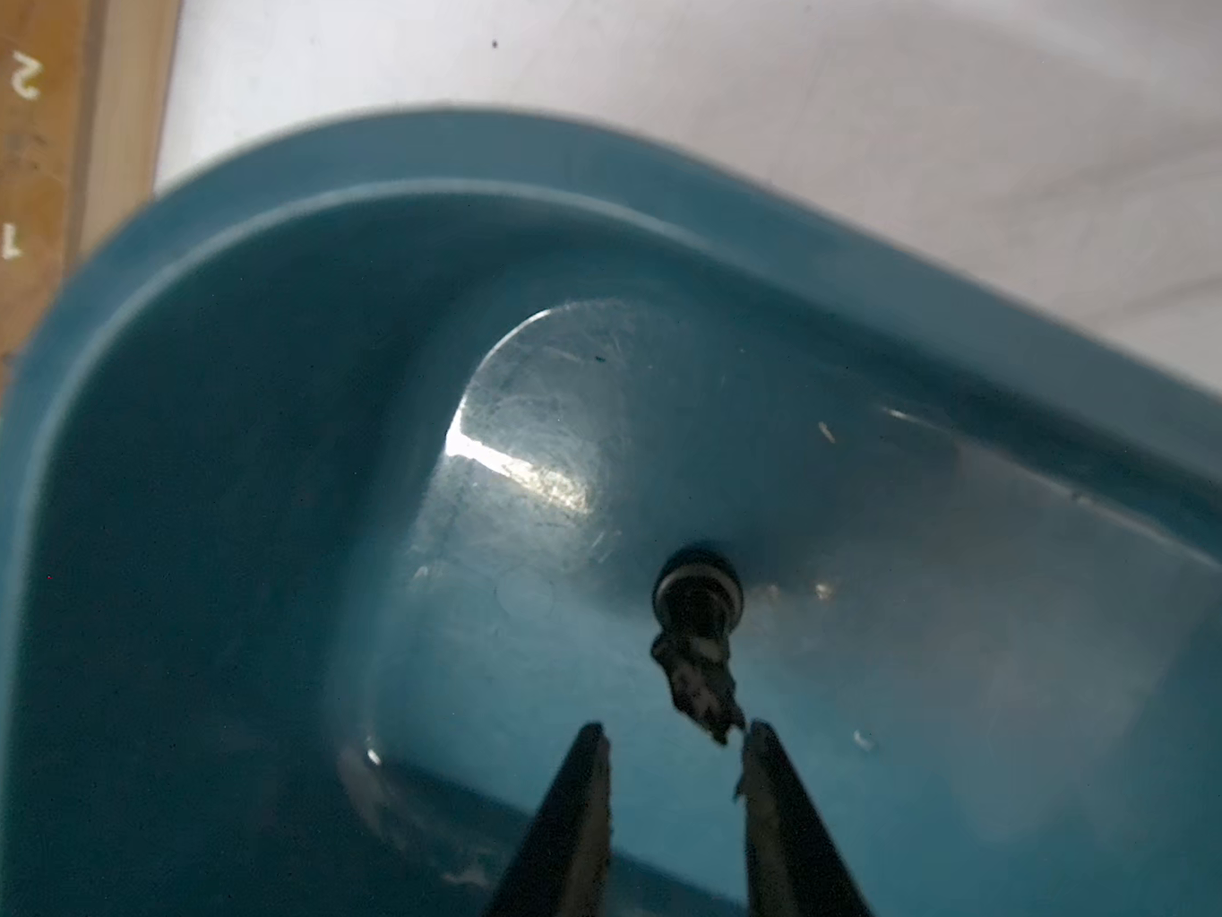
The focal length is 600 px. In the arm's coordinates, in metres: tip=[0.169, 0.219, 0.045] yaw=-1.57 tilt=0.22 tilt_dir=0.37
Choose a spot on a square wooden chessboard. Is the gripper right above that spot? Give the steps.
Square wooden chessboard: pixel (21, 116)
Where the gripper would land: (676, 630)
Gap right in the image ≈ -0.102 m
Gap up in the image ≈ 0.091 m
Image right, in the arm's axes = (cos(yaw), sin(yaw)) = (cos(-1.57), sin(-1.57)) = (0.001, -1.000)
Image up, in the arm's axes = (-sin(yaw), cos(yaw)) = (1.000, 0.001)
Move = gap right * image right + gap up * image up = -0.102 * (0.001, -1.000) + 0.091 * (1.000, 0.001) = (0.091, 0.102) m
Goal = tip + move = (0.169, 0.219) + (0.091, 0.102) = (0.260, 0.321) m
Length of the move = sqrt(0.091^2 + 0.102^2) = 0.137 m
Lined up (within 0.02 m)? 0.137 >= 0.02, so no
